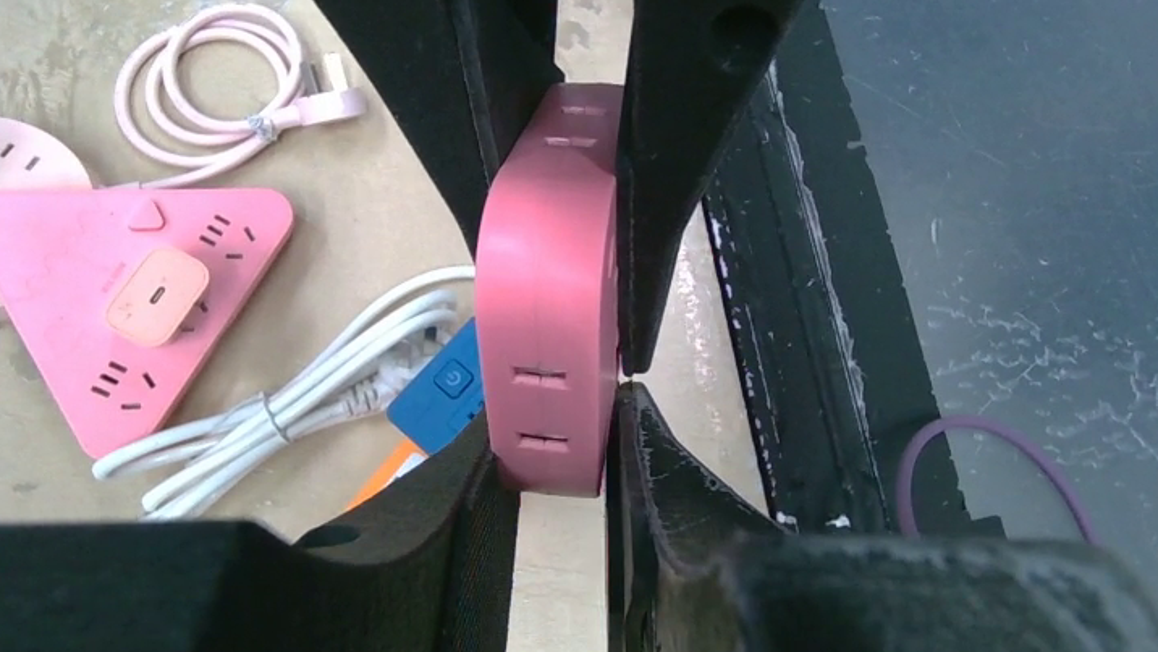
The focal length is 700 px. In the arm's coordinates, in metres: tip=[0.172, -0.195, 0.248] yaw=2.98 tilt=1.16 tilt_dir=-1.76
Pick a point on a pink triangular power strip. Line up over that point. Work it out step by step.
Pink triangular power strip: at (59, 241)
Where the gripper would land: (573, 395)
Offset right in the image ≈ -0.234 m
Offset up in the image ≈ 0.094 m
Image right, in the arm's axes = (cos(yaw), sin(yaw)) = (cos(2.98), sin(2.98)) = (-0.987, 0.161)
Image up, in the arm's axes = (-sin(yaw), cos(yaw)) = (-0.161, -0.987)
Move = offset right × image right + offset up × image up = -0.234 × (-0.987, 0.161) + 0.094 × (-0.161, -0.987) = (0.216, -0.130) m
Goal = tip + move = (0.172, -0.195) + (0.216, -0.130) = (0.388, -0.325) m
Length of the move = √(0.216² + (-0.130)²) = 0.252 m
Lined up before moving (within 0.02 m)? 0.252 ≥ 0.02, so no
